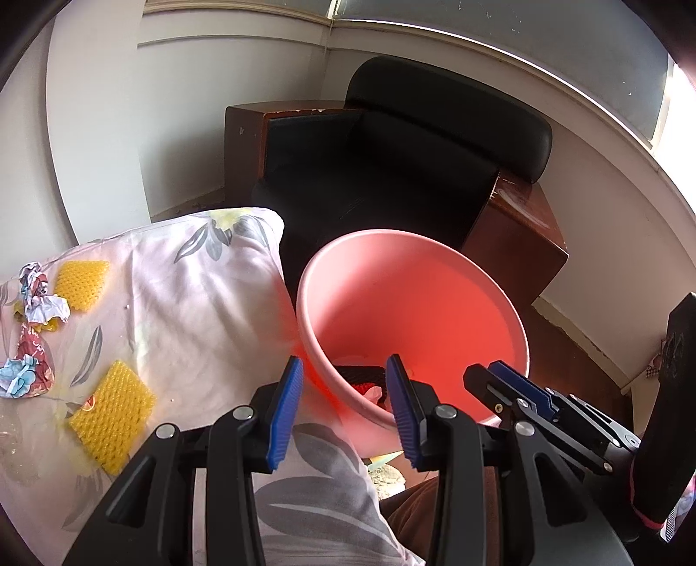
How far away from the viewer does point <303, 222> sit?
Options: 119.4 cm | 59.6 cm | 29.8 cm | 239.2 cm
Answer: 59.6 cm
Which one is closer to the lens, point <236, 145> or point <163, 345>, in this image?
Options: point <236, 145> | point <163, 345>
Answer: point <163, 345>
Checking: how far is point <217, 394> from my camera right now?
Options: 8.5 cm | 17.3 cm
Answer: 17.3 cm
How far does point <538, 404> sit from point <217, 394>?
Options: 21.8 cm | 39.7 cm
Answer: 21.8 cm
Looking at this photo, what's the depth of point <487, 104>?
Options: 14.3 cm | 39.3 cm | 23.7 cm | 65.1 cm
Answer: 65.1 cm
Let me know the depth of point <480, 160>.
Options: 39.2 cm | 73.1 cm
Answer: 73.1 cm
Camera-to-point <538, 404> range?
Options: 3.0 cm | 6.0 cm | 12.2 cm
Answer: 12.2 cm
